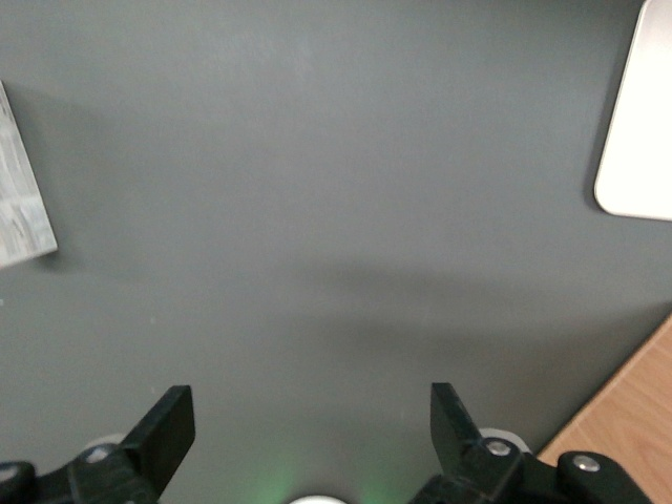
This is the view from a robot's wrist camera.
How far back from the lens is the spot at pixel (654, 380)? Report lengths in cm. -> 53.2
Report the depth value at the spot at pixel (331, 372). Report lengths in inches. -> 23.5
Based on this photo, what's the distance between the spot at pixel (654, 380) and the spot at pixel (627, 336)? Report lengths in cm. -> 6.8
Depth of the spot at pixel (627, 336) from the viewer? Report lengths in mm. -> 581
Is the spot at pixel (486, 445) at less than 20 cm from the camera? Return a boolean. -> true
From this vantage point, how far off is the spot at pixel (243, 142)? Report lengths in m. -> 0.511
